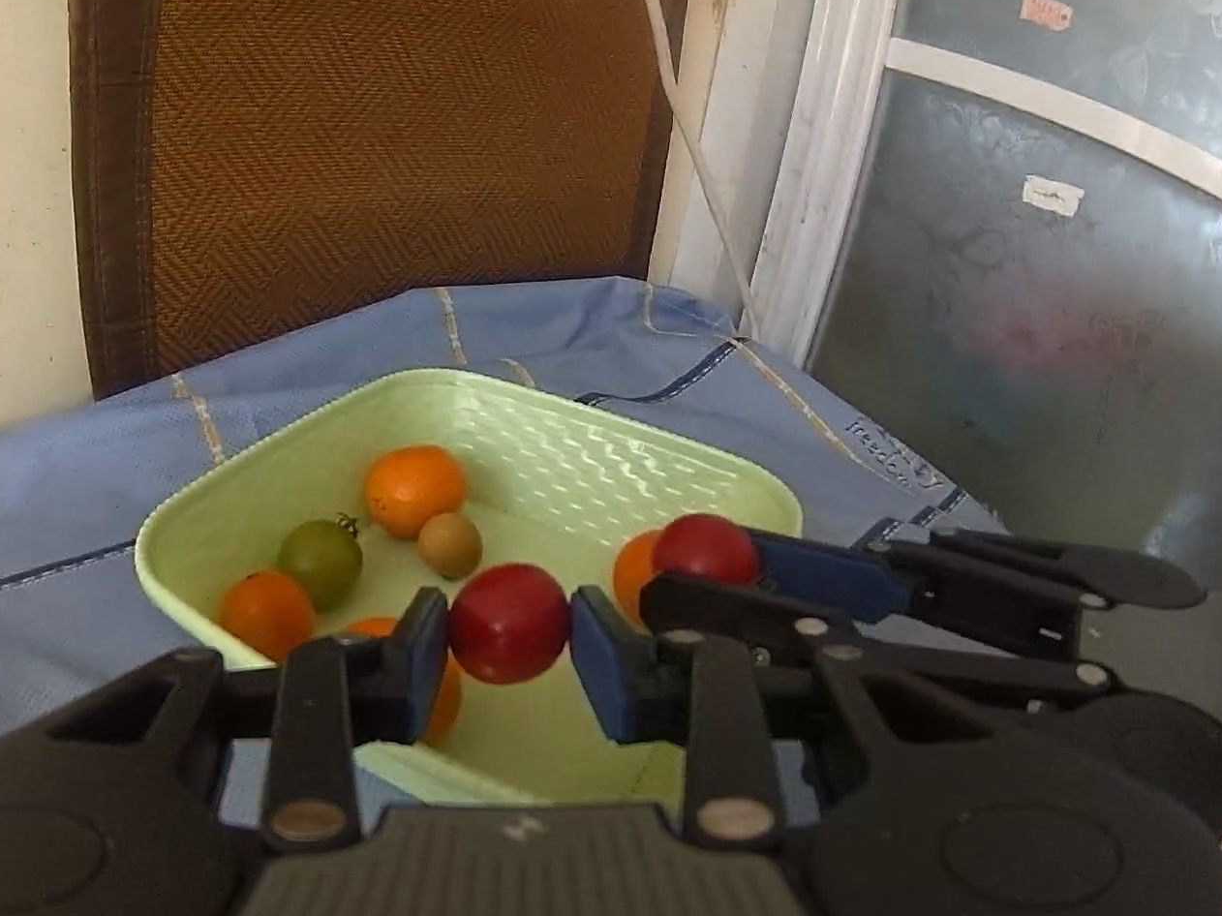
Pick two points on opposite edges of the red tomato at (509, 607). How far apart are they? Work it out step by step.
Real span ~ 2.5 cm
Edge pixels: (509, 564), (509, 683)
Span in the image = 683 - 564 = 119 px
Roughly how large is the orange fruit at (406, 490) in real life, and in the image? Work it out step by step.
Real span ~ 3.9 cm
Edge pixels: (369, 515), (455, 459)
Span in the image = sqrt((455 - 369)**2 + (515 - 459)**2) = 103 px
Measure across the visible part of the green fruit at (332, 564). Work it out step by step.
Real span ~ 2.8 cm
Edge pixels: (297, 527), (353, 586)
Span in the image = sqrt((353 - 297)**2 + (586 - 527)**2) = 81 px
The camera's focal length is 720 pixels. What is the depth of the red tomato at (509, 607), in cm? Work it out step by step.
Distance from the camera = focal length * real span / span in the image = 720 * 2.5 / 119 = 15.1 cm
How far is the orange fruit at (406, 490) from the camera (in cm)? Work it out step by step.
Distance from the camera = focal length * real span / span in the image = 720 * 3.9 / 103 = 27.3 cm
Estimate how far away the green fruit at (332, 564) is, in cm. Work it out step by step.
Distance from the camera = focal length * real span / span in the image = 720 * 2.8 / 81 = 24.9 cm
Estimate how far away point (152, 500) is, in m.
0.283
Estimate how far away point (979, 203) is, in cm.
38.7
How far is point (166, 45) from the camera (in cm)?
25.1
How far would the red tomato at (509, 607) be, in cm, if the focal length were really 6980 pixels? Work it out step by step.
Distance from the camera = focal length * real span / span in the image = 6980 * 2.5 / 119 = 146.6 cm
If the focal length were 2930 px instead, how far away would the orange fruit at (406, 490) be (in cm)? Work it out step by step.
Distance from the camera = focal length * real span / span in the image = 2930 * 3.9 / 103 = 110.9 cm
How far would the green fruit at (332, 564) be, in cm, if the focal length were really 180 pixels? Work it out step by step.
Distance from the camera = focal length * real span / span in the image = 180 * 2.8 / 81 = 6.2 cm
